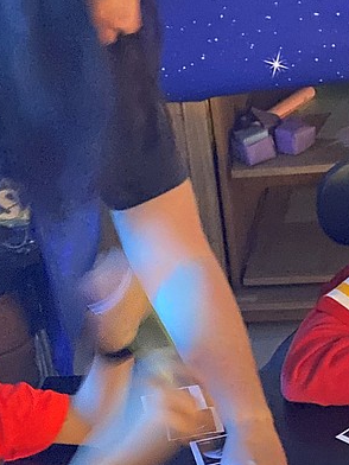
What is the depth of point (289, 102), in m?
2.557
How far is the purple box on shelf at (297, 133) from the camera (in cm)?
249.8
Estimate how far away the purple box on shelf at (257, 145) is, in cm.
246.9
